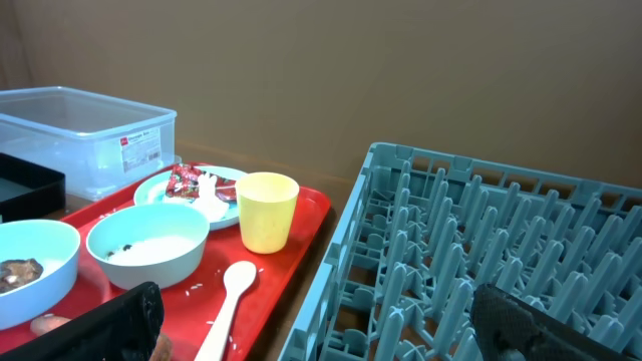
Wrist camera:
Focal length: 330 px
The width of the yellow cup at (266, 190) is 6.3 cm.
Between the light-blue plate at (150, 191) and the yellow cup at (266, 190), the greater distance from the camera belongs to the light-blue plate.
The actual distance between the light-blue plate at (150, 191) and the light-blue bowl at (138, 224) is close to 11.7 cm.
Along the camera's viewing axis, the spoon at (239, 275) is 35.6 cm out.
